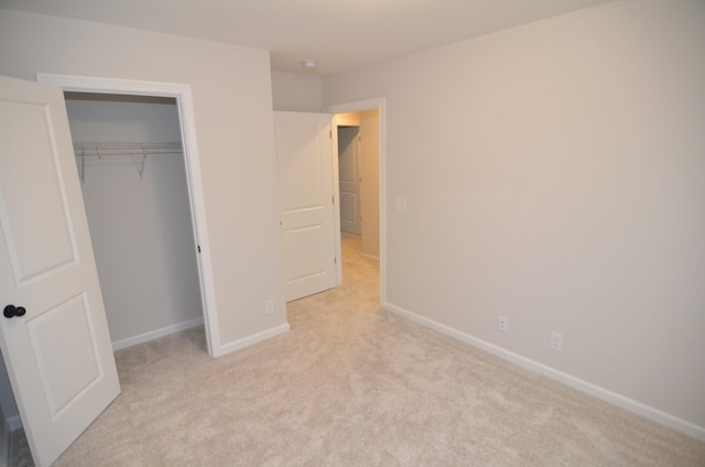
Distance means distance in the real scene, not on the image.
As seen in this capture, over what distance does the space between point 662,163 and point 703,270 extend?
2.01ft

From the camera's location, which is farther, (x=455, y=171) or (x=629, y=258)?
(x=455, y=171)

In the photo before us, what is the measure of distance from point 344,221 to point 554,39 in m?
5.76

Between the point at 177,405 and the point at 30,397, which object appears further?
the point at 177,405

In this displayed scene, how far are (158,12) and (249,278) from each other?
1.98 m

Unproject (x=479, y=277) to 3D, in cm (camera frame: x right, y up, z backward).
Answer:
(105, -36, -297)

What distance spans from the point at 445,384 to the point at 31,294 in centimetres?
259

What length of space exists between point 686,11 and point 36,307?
3.72 m

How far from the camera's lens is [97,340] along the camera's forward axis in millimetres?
2375

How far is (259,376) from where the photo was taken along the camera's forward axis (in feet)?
9.02

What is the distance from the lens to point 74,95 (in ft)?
8.97

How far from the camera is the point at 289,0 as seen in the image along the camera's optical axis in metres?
1.94

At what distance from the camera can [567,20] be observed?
220 cm

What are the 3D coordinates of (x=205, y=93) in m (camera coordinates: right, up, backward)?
(-1.09, 1.05, -2.68)

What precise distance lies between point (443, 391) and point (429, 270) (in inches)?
45.4

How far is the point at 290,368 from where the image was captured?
284cm

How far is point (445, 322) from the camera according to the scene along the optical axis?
3.32 metres

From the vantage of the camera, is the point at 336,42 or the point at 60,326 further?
the point at 336,42

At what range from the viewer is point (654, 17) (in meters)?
1.90

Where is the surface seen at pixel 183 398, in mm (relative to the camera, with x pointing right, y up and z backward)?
(-1183, -1152, -2518)

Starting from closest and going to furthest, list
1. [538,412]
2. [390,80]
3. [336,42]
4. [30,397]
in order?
[30,397]
[538,412]
[336,42]
[390,80]

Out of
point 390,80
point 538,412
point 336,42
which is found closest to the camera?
point 538,412

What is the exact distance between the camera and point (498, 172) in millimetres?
2701
